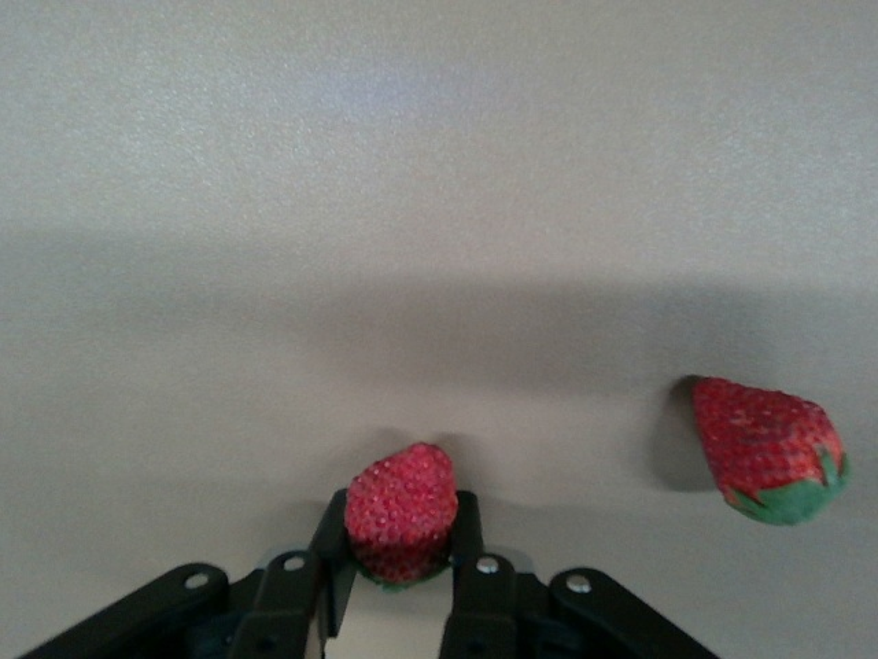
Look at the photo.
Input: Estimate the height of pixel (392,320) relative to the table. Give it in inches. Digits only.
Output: 0.0
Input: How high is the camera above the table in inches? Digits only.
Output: 5.6
